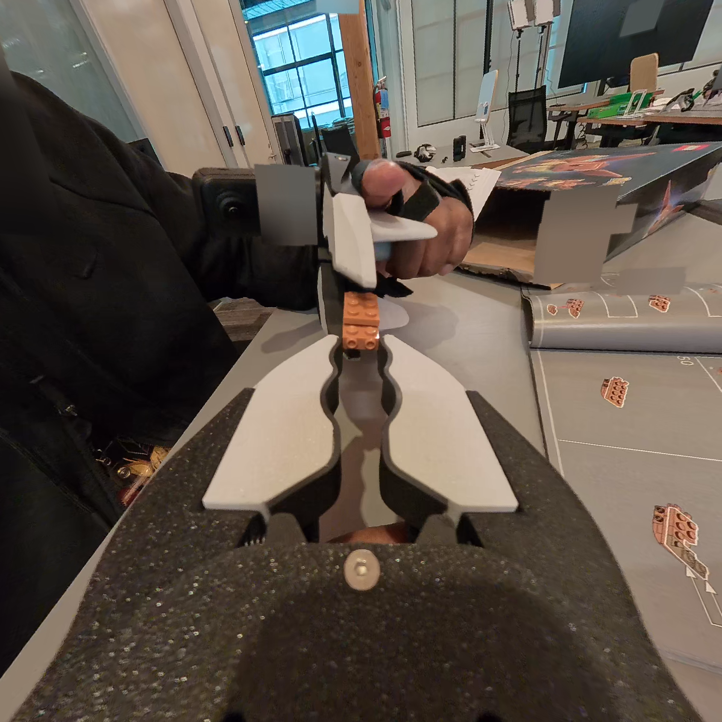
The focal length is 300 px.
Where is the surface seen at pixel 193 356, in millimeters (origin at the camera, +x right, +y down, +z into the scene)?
(-158, -4, 287)

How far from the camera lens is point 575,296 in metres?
0.251

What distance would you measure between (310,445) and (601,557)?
6.2 centimetres

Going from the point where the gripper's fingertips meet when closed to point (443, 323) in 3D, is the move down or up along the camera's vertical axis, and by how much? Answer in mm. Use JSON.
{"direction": "up", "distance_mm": 30}

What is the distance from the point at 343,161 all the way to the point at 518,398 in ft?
0.638

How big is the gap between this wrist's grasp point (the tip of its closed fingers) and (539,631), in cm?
11.4

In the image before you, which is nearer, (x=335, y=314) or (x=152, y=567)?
(x=152, y=567)

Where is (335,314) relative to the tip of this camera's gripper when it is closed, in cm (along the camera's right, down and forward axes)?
(-1.4, -1.8, 3.5)

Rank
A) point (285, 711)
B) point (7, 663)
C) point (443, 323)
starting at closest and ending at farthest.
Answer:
point (285, 711) → point (7, 663) → point (443, 323)

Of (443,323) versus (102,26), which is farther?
(102,26)

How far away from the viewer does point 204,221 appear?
21.3 cm

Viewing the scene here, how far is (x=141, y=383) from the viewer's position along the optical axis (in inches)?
9.49

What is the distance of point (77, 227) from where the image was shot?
21.9 centimetres

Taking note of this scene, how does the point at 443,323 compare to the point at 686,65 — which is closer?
the point at 443,323

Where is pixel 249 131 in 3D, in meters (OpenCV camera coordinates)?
(-1.182, -2.430, 3.201)

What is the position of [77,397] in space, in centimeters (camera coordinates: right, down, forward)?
(-18.5, 2.4, 19.8)

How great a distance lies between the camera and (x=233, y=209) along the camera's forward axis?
0.215 meters

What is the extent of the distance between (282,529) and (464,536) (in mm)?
37

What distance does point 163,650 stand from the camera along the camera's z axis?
4.1 cm

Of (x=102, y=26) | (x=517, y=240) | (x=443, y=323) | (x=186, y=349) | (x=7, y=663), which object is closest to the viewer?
(x=7, y=663)

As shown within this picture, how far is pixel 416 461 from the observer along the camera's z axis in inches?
2.85

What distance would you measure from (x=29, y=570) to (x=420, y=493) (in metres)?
0.226

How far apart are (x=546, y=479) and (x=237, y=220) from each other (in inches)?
9.43

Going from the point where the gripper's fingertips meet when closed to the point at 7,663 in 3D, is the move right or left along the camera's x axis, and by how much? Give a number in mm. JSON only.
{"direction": "left", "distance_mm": 177}

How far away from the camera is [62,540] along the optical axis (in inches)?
6.94

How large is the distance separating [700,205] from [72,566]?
786mm

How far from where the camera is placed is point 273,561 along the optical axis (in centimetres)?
5.0
